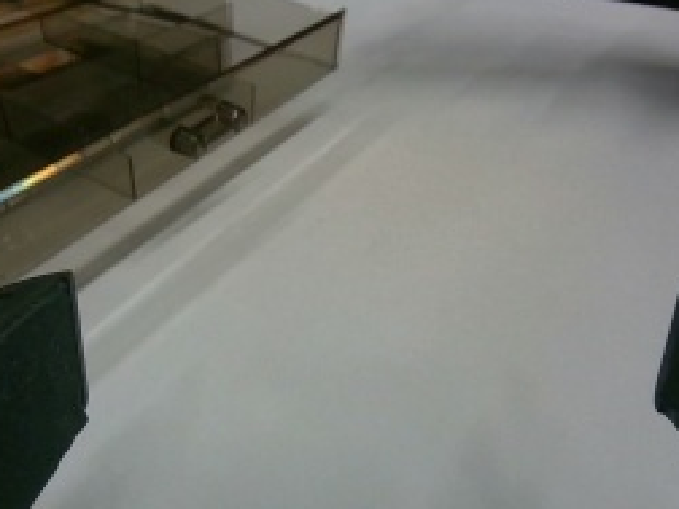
Operator: What depth does the camera see the drawer seen at (82, 122) at? [metres] No need to be exact.
Robot: About 0.26 m.
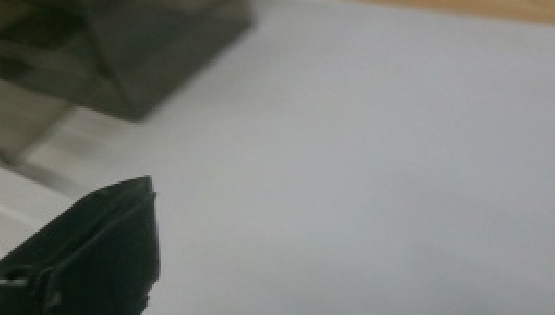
Operator: What depth does the camera see point (389, 232) at? [metres] No need to be exact.
Robot: About 0.20 m.
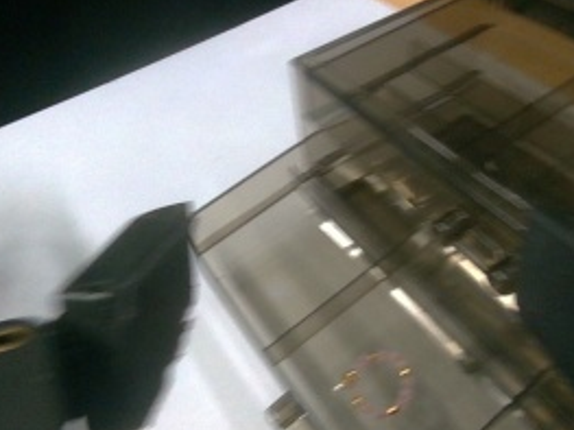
Operator: What depth does the camera see point (350, 62) at? [metres] No need to be exact.
Robot: About 0.22 m.
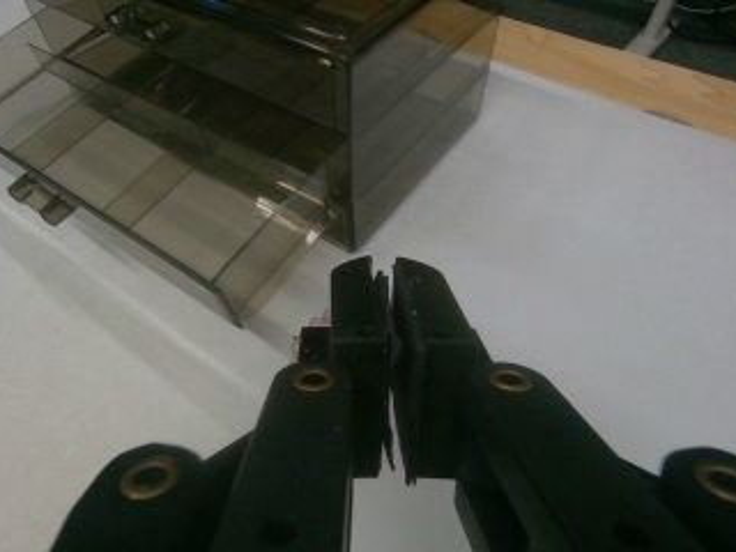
Operator: What depth does the camera see the drawer handle seen at (37, 198) at? [metres] No need to be exact.
Robot: About 0.21 m.
